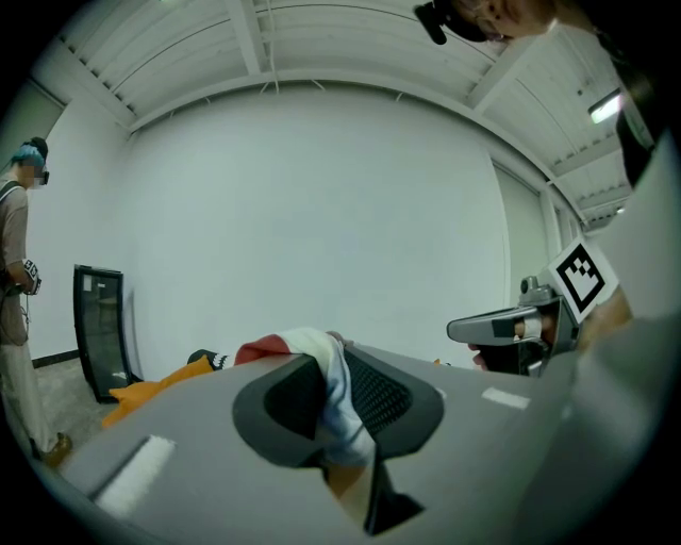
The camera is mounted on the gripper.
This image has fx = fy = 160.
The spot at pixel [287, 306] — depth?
I'd say 31.3 in.
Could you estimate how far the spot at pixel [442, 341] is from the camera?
About 33.4 in.
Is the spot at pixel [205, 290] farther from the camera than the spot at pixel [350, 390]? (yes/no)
yes
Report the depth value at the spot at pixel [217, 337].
It's about 29.3 in away.
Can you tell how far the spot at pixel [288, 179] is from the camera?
It's 32.9 in away.
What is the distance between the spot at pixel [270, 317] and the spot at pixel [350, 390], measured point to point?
It's about 31.2 in.
